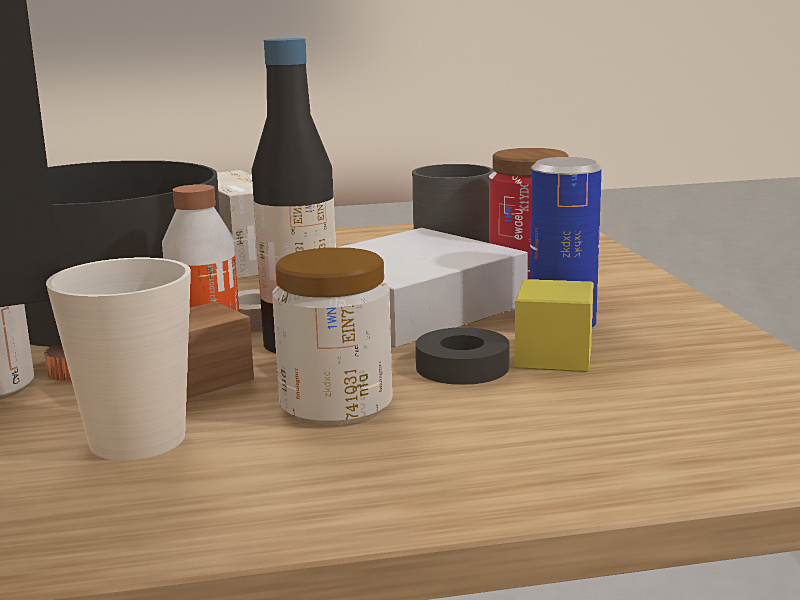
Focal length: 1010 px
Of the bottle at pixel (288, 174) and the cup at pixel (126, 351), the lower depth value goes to the cup.
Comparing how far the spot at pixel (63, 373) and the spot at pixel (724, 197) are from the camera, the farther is the spot at pixel (724, 197).
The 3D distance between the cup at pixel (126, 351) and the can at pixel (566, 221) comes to 0.348 m.
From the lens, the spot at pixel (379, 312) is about 0.634 m away.
